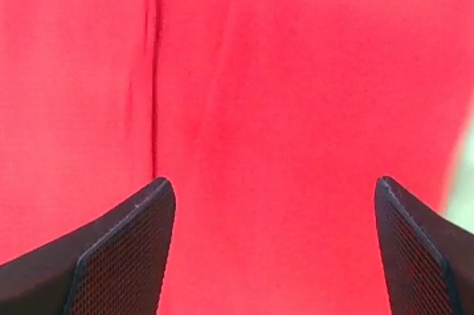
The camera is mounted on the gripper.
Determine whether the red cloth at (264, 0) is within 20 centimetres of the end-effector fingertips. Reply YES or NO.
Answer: YES
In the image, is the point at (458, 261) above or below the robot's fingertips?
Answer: below
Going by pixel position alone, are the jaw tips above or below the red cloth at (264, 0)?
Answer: below
